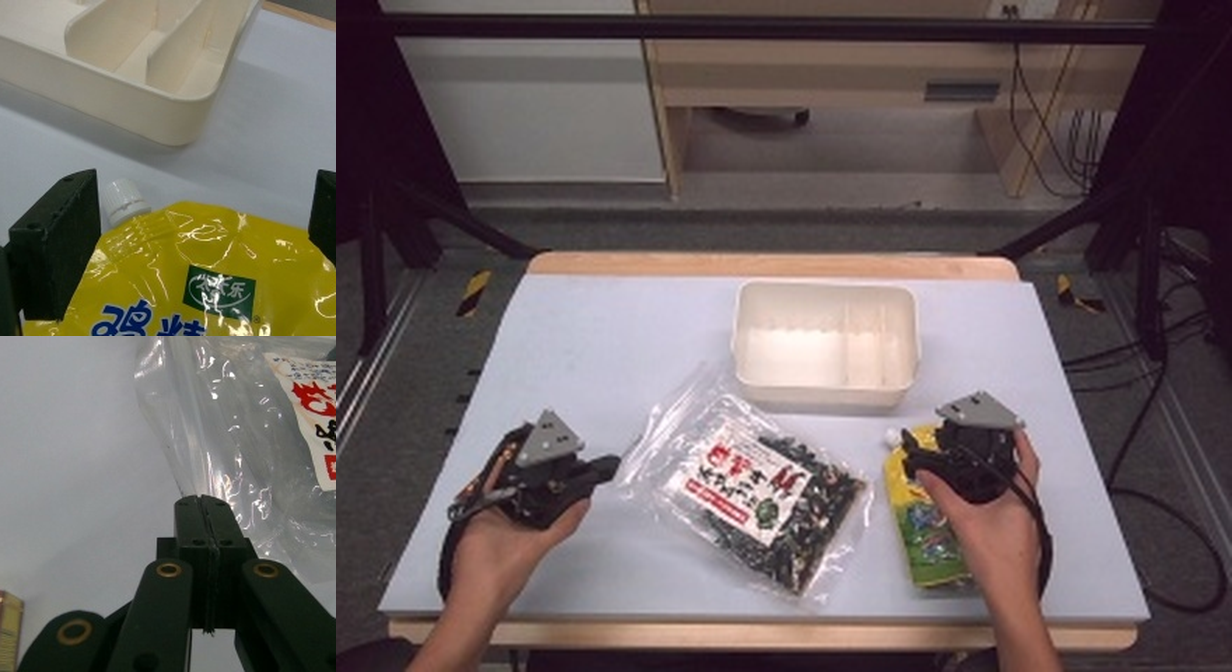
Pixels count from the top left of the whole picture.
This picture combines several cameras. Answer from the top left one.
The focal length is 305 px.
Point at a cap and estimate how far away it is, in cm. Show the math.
Location: (122, 196)
Endpoints: (114, 181), (130, 217)
Apparent span = √((130 − 114)² + (217 − 181)²) = 39 px
True span ≈ 2.0 cm
Depth = focal length × true span ÷ apparent span = 305 × 2.0 ÷ 39 = 15.6 cm
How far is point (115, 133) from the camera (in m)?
0.200
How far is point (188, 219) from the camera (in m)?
0.153
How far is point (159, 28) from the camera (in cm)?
27.0
